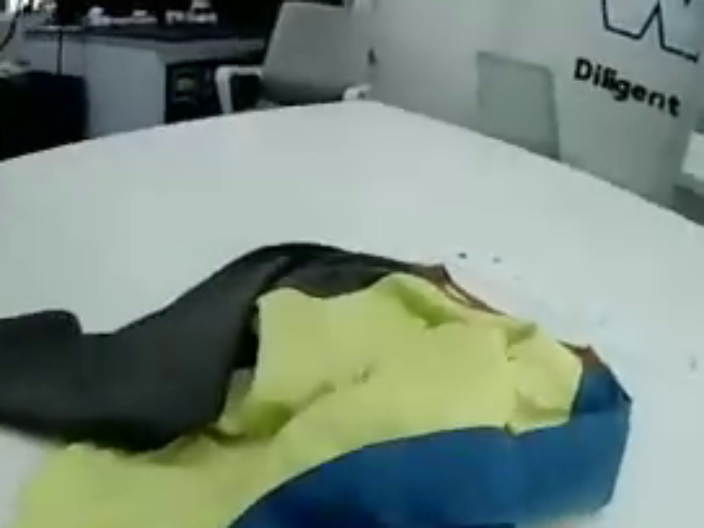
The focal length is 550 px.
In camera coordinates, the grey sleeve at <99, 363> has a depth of 266 mm.
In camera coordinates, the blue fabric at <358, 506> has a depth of 181 mm.
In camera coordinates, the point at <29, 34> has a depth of 2358 mm.
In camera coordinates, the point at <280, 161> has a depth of 649 mm.
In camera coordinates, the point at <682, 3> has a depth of 1955 mm.
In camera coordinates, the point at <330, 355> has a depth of 289 mm.
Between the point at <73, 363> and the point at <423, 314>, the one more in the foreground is the point at <73, 363>.
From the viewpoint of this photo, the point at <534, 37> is 2377 mm away.
